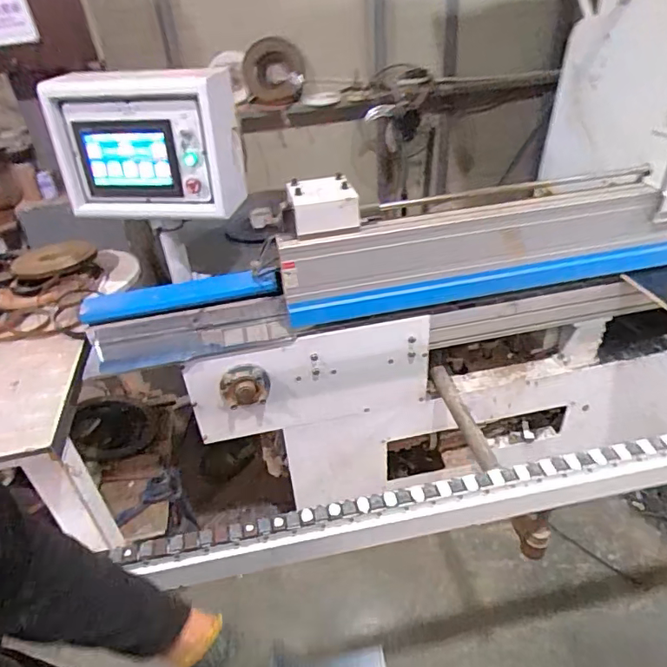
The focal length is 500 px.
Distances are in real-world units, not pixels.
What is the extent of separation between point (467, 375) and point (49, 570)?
49.28 inches

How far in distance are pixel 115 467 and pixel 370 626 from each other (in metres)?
0.979

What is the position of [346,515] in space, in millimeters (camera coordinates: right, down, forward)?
(22, 312, 862)

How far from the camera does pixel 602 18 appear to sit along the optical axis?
1.331m

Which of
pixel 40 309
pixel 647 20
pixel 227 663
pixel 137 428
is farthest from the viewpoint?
pixel 137 428

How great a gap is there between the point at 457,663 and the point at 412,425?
65.3 cm

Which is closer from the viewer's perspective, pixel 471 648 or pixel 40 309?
pixel 471 648

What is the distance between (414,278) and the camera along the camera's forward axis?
1.266m

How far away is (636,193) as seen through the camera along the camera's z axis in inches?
50.68

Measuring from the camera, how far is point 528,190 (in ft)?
4.144

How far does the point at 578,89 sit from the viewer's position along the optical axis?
4.967ft

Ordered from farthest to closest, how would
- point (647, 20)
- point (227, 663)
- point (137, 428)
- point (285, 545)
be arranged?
1. point (137, 428)
2. point (647, 20)
3. point (285, 545)
4. point (227, 663)

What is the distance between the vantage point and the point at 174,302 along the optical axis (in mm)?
1365

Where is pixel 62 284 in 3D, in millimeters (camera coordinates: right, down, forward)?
(-848, -154, 1577)

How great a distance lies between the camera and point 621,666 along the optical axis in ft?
4.491

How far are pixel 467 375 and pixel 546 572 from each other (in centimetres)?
67.4

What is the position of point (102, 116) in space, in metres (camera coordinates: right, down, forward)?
(-0.623, -0.583, 1.354)

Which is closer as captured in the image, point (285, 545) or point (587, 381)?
point (285, 545)

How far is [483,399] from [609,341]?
1.335ft

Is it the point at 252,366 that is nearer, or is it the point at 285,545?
the point at 285,545

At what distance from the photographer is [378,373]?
140.6cm

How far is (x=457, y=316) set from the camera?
1.357m

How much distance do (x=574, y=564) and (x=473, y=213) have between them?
1168 mm
